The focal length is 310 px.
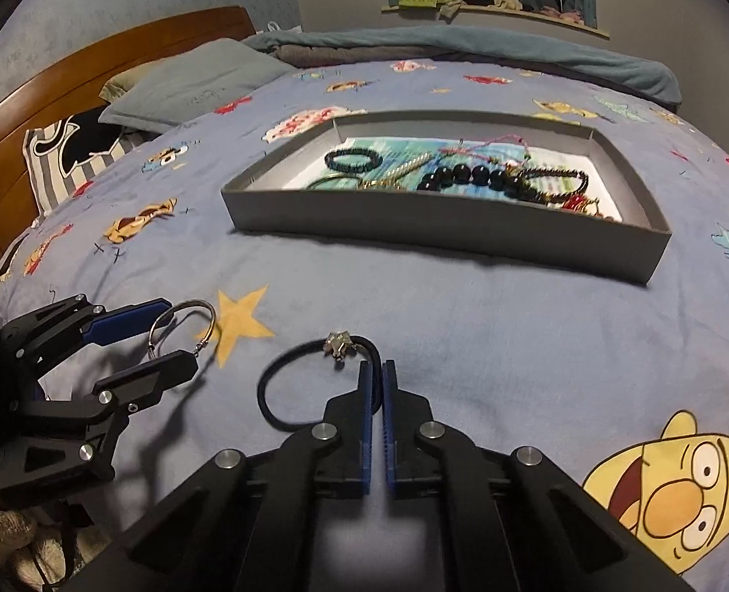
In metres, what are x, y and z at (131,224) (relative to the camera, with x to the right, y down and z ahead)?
(-0.277, -0.085, 0.280)

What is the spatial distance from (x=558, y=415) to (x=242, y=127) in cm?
60.0

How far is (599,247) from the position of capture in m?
0.119

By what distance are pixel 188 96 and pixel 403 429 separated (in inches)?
38.59

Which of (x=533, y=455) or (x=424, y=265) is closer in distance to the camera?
(x=533, y=455)

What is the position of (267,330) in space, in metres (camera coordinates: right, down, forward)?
(-0.050, 0.018, 0.152)

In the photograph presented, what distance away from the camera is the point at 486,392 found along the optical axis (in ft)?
0.349

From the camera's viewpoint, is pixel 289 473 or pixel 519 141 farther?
pixel 519 141

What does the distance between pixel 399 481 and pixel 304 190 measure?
0.156m

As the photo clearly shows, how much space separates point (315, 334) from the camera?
143 mm

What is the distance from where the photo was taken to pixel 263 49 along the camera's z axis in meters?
0.992

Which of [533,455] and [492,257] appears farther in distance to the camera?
[492,257]

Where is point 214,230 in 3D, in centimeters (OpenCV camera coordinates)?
(-12.9, -5.6, 23.7)

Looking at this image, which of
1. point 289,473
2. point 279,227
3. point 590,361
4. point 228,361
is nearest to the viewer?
point 289,473

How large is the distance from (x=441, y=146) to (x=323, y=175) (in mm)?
120

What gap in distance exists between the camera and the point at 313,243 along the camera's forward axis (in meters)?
0.188

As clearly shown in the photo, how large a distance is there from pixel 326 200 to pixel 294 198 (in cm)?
2.3

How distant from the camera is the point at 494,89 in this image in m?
0.476

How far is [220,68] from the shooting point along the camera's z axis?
2.518ft

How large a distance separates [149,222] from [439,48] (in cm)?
110.8

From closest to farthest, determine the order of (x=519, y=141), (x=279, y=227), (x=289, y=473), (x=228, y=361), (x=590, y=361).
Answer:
1. (x=289, y=473)
2. (x=590, y=361)
3. (x=228, y=361)
4. (x=279, y=227)
5. (x=519, y=141)

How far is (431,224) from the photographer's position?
154mm

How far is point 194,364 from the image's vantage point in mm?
130
